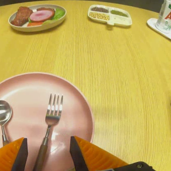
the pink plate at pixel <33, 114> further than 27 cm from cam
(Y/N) N
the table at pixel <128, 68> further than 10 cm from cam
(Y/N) Y
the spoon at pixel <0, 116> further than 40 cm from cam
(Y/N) N
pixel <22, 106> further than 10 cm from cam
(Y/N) Y
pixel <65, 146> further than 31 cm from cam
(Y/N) N
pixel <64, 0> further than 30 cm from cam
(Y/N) Y
